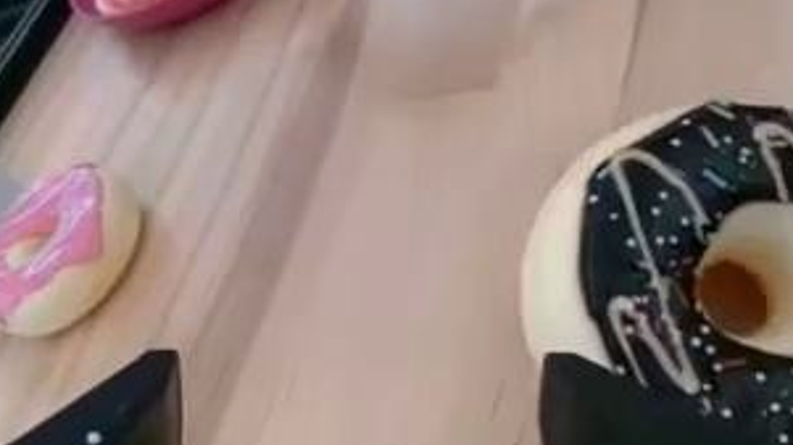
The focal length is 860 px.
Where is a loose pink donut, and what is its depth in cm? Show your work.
Pixel: (64, 248)
Endpoints: (3, 327), (112, 181)
Apparent span = √((112 - 3)² + (327 - 181)²) = 182 px
Real span ≈ 7.7 cm
Depth = focal length · real span / apparent span = 860 · 7.7 / 182 = 36.4 cm
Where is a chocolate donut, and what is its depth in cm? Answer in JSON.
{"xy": [754, 290], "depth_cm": 17.0}
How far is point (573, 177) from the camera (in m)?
0.178
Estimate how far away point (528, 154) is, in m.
0.282
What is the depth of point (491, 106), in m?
0.306
